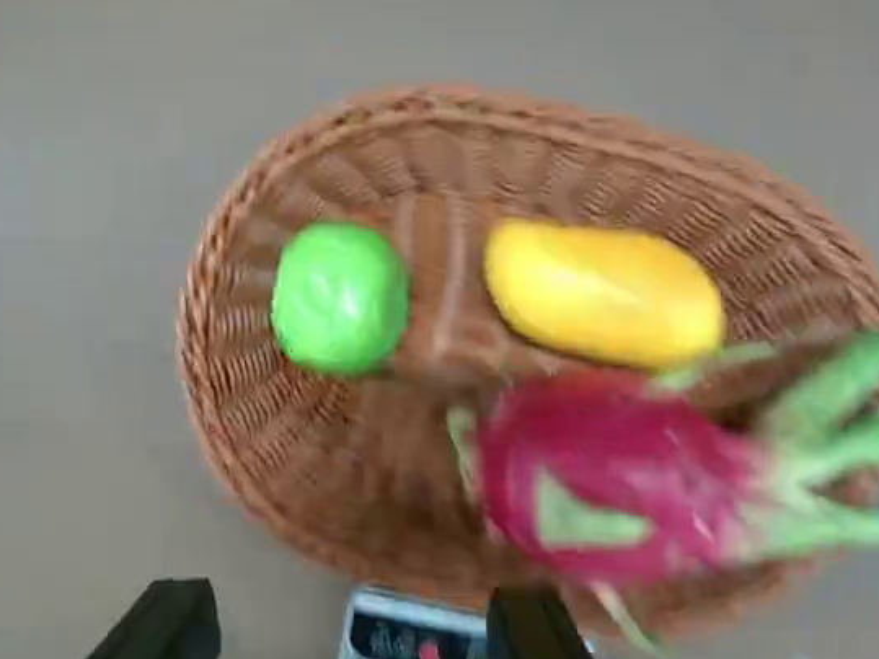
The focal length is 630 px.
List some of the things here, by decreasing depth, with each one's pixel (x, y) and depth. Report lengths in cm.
- yellow mango: [623, 297]; 29.2 cm
- green apple: [341, 292]; 29.1 cm

